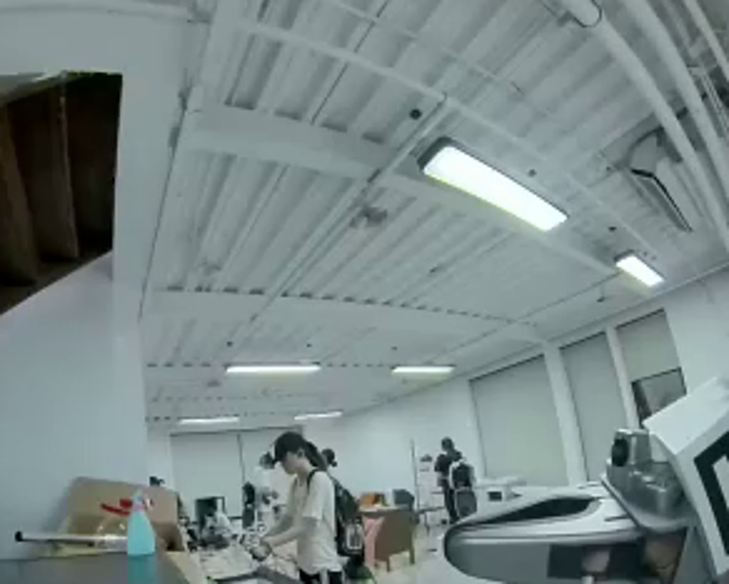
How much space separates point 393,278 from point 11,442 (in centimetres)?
327.4

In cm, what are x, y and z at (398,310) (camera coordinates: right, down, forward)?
(36.0, 19.4, 426.3)

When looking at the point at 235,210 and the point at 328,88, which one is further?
the point at 235,210

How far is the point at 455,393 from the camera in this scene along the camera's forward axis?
5.525 meters

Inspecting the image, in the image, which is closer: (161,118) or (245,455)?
(161,118)

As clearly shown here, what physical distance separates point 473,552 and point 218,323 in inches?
146.97

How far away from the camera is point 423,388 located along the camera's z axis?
18.983 feet

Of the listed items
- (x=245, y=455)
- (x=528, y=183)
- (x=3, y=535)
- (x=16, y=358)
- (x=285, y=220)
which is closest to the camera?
(x=3, y=535)

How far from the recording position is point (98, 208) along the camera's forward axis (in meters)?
1.804

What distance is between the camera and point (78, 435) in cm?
152.5

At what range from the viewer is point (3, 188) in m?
1.101

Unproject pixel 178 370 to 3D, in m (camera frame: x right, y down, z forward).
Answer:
(-2.235, 0.886, 4.173)

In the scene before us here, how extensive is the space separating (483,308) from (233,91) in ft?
12.443

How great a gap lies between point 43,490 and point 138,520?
1.175 m

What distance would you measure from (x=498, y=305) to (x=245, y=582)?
162.93 inches

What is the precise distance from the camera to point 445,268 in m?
3.711

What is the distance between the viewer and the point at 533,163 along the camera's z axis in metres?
2.598

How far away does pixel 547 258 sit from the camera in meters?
3.842

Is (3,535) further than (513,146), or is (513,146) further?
(513,146)

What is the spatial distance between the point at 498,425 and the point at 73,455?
205.05 inches

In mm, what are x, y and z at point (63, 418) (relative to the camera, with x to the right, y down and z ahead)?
(-1581, 597, 1501)

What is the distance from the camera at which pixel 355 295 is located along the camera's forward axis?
3901 mm

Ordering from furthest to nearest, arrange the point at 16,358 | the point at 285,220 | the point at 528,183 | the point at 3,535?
the point at 285,220
the point at 528,183
the point at 16,358
the point at 3,535
